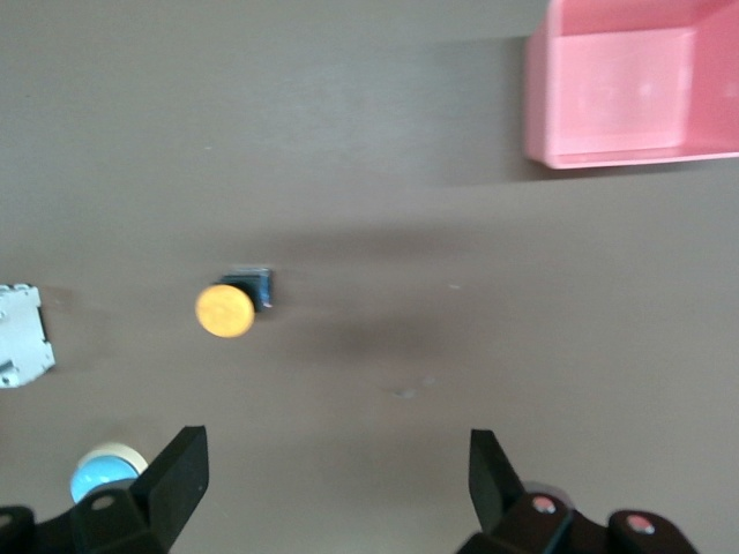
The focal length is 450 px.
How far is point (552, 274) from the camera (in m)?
0.39
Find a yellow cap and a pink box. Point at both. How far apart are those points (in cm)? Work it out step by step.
Yellow cap: pixel (224, 308), depth: about 31.5 cm
Pink box: pixel (632, 80), depth: about 35.3 cm
Gap in the image plane: about 35.9 cm
Depth gap = 35.3 - 31.5 = 3.8 cm
Distance = sqrt(gap in the image plane^2 + depth gap^2) = sqrt(35.9^2 + 3.8^2) = 36.1 cm
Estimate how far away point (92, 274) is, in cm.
38.5
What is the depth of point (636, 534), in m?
0.09
